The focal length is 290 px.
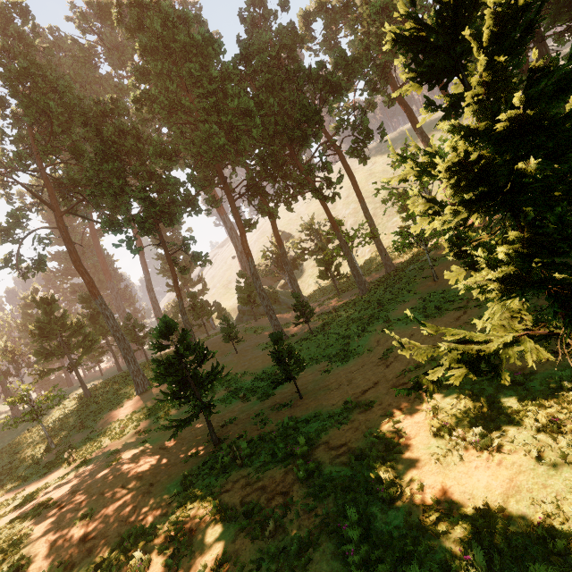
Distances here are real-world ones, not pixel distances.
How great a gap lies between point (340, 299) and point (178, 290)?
15.7m

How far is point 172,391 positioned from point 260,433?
423 centimetres

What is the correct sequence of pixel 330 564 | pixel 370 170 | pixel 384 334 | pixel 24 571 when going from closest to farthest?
pixel 330 564, pixel 24 571, pixel 384 334, pixel 370 170

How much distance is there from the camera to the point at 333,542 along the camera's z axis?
6238 millimetres

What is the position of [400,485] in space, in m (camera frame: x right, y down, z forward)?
(2.72, 4.74, 6.78)

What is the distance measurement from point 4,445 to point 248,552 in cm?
3351

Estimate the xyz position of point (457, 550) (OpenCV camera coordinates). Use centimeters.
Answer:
(308, 475, 515)

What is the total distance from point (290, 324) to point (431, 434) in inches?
857

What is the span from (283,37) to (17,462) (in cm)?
4134

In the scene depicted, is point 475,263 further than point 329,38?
No

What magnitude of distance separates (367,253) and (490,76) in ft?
122

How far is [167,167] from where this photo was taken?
24.7 metres

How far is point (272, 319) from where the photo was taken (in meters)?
24.5

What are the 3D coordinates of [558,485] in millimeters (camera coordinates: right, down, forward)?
(5040, 3700, 5297)

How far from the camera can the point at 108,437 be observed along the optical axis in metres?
19.4

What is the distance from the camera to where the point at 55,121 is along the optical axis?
2434 cm

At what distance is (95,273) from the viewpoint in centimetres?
5753

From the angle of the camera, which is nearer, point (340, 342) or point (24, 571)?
point (24, 571)

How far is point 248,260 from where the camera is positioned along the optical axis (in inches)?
973

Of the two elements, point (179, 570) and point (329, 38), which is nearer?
point (179, 570)

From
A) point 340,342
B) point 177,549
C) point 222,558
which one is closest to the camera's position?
point 222,558

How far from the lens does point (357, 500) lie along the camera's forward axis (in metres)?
6.91

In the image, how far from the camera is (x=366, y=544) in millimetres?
5723
